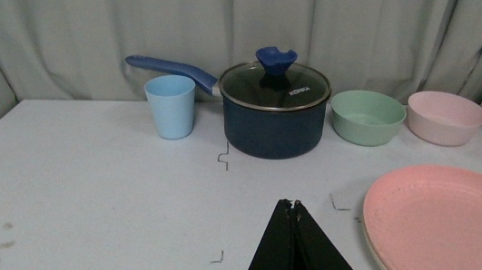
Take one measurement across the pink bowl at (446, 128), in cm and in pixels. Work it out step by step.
Physical span ≈ 11.1 cm
Endpoints: (409, 113), (480, 125)
Span in pixels = √((480 - 409)² + (125 - 113)²) = 72 px
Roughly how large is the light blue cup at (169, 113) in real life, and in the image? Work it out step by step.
Physical span ≈ 10.2 cm
Endpoints: (169, 75), (169, 139)
Span in pixels = 139 - 75 = 64 px
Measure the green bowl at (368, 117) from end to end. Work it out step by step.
Physical span ≈ 11.3 cm
Endpoints: (332, 118), (404, 118)
Span in pixels = 404 - 332 = 72 px
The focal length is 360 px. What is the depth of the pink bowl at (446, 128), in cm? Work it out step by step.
Distance = focal length × physical span / span in pixels = 360 × 11.1 / 72 = 55.5 cm
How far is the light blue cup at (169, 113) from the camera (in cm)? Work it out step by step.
Distance = focal length × physical span / span in pixels = 360 × 10.2 / 64 = 57.4 cm
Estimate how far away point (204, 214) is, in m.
0.444
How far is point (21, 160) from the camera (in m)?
0.529
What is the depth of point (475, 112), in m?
0.601
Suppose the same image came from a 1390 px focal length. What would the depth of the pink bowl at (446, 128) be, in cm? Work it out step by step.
Distance = focal length × physical span / span in pixels = 1390 × 11.1 / 72 = 214.3 cm
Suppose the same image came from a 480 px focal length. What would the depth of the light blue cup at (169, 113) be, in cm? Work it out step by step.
Distance = focal length × physical span / span in pixels = 480 × 10.2 / 64 = 76.5 cm
